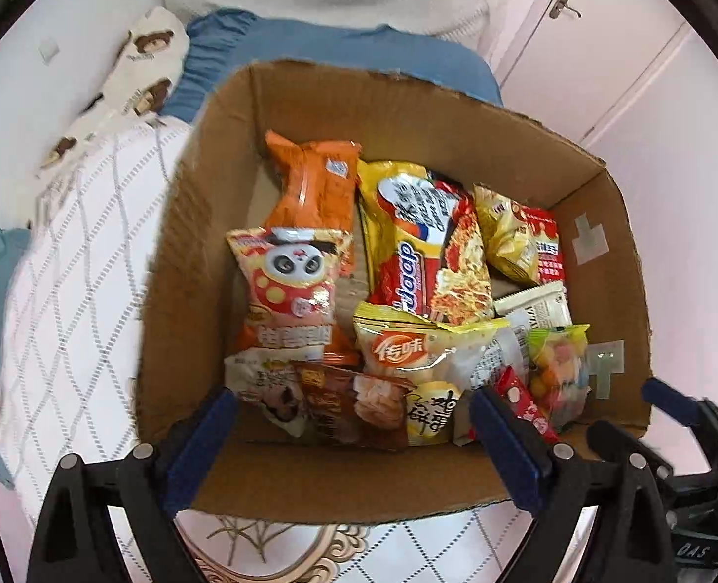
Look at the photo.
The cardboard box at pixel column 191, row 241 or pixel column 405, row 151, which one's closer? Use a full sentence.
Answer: Of the two, pixel column 405, row 151 and the cardboard box at pixel column 191, row 241, the one nearest the camera is the cardboard box at pixel column 191, row 241.
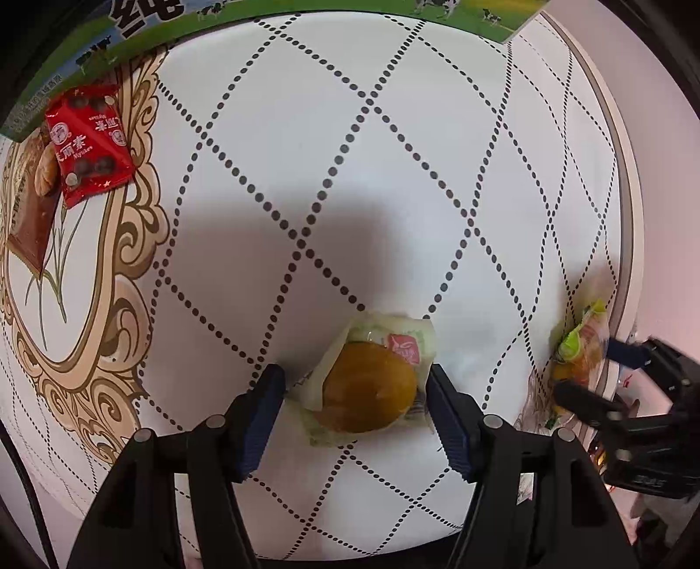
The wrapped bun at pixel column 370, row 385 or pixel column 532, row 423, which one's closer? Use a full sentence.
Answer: Of the two, pixel column 532, row 423 and the wrapped bun at pixel column 370, row 385, the one nearest the camera is the wrapped bun at pixel column 370, row 385.
